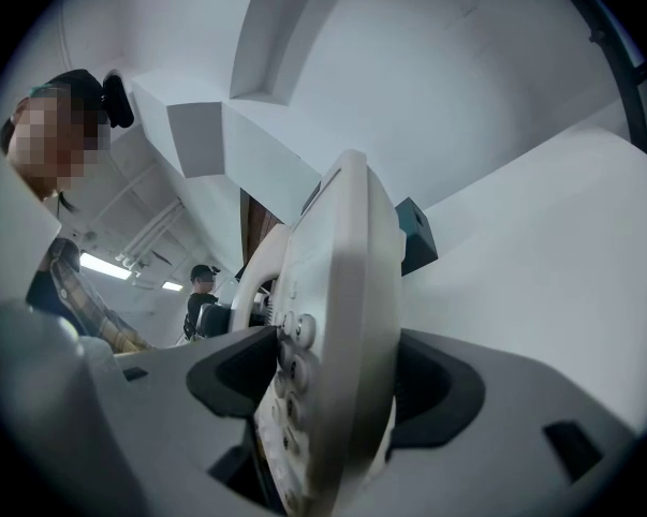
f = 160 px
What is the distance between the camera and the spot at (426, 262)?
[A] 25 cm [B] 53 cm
A
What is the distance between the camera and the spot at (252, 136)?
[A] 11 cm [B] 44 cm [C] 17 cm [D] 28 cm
B
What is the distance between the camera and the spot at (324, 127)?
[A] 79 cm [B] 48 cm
B
